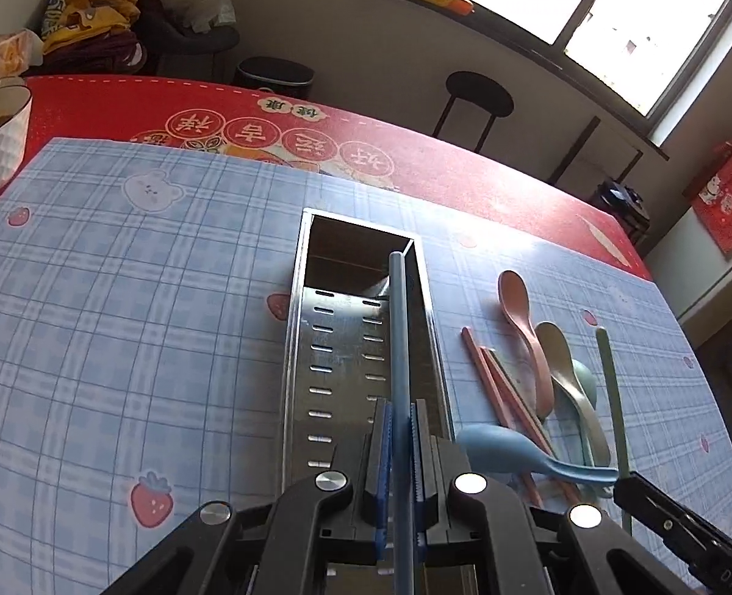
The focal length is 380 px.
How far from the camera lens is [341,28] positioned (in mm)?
962

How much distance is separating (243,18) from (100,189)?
39.22 inches

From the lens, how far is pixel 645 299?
506 mm

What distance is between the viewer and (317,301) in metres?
0.277

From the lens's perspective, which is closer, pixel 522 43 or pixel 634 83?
pixel 522 43

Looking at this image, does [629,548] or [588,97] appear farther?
[588,97]

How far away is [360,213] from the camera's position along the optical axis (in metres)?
0.365

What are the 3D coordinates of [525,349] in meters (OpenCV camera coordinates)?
(0.145, 0.048, 0.320)

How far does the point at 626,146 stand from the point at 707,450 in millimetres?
1499

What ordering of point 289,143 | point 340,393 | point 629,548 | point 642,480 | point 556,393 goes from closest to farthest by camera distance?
point 629,548, point 642,480, point 340,393, point 556,393, point 289,143

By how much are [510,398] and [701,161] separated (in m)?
2.056

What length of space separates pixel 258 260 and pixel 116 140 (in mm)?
244

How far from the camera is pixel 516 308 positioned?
335 millimetres

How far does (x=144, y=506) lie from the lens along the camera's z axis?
149mm

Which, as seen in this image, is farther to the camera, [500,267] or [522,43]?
[522,43]

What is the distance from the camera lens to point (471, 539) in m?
0.063

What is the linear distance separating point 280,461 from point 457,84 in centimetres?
125.5

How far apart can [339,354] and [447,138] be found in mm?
1218

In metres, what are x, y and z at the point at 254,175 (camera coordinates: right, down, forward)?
(-0.113, -0.121, 0.350)

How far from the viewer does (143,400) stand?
0.608 feet

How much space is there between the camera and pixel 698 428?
34.4 cm

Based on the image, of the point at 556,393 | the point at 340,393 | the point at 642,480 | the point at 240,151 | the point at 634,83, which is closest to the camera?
the point at 642,480

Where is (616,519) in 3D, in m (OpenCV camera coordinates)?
(0.209, 0.189, 0.225)
